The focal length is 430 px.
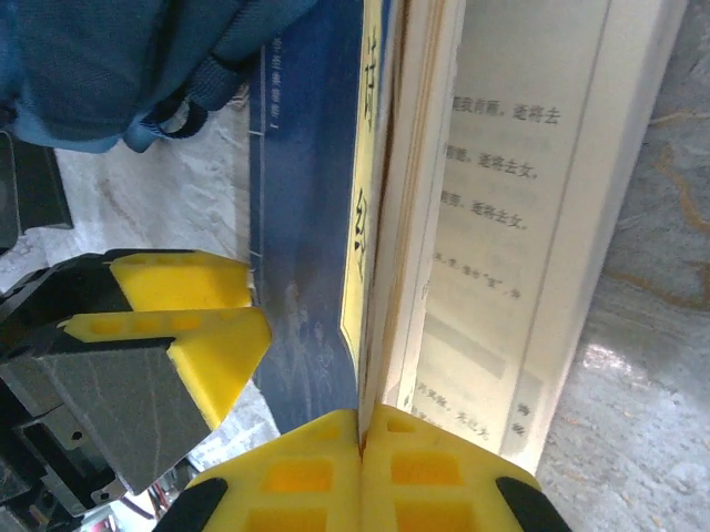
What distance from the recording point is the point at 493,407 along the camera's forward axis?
0.429 feet

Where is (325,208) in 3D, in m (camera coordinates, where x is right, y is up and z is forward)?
(-0.011, 0.019, 0.146)

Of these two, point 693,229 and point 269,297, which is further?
point 269,297

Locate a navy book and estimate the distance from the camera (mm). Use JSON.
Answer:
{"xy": [303, 177], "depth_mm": 155}

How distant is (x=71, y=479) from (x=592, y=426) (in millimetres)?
149

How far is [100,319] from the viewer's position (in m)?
0.127

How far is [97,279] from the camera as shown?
0.168 m

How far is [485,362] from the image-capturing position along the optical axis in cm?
12.9

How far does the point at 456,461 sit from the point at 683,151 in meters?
0.074

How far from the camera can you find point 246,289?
19.8 centimetres

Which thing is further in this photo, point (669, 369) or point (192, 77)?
point (192, 77)

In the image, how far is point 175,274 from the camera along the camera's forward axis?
0.176 metres

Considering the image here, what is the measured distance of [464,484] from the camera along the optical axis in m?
0.062

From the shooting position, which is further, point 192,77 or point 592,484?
point 192,77

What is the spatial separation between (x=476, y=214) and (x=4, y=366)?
134 millimetres

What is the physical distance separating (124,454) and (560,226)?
13.3cm

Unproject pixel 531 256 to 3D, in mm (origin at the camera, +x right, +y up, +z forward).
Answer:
(45, 2, 111)

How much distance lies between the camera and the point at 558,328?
0.111 m
